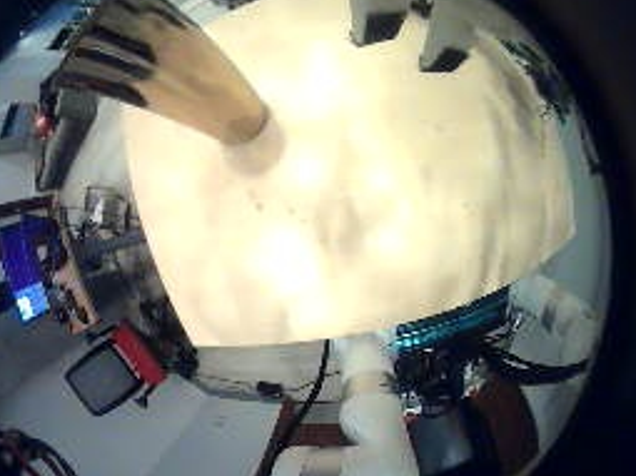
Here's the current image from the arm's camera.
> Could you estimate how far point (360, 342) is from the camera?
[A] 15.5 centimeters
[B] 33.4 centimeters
B
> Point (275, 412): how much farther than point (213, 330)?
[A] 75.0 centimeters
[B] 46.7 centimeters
A
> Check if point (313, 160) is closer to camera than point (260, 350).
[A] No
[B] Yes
B
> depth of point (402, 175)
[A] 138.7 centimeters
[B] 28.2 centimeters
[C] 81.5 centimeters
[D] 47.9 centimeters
B
